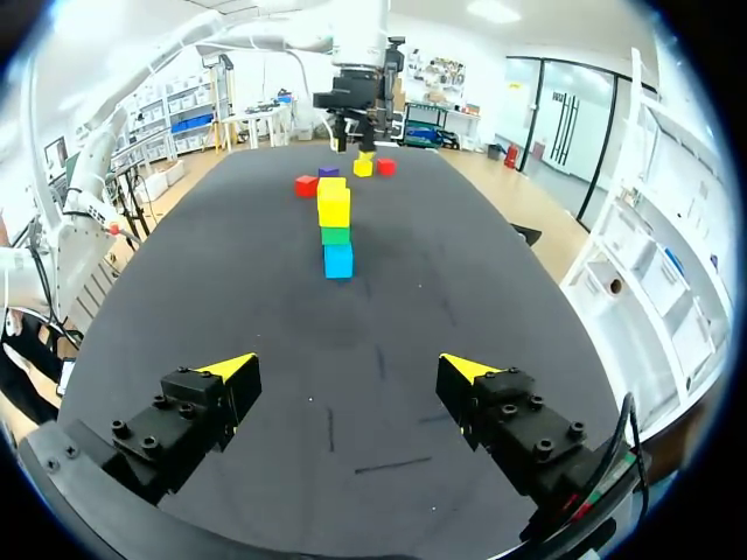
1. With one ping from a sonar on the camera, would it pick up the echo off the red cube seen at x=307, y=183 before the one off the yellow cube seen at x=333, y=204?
no
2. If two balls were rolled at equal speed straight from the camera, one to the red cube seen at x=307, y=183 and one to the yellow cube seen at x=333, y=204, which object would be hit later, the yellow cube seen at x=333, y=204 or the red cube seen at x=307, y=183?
the red cube
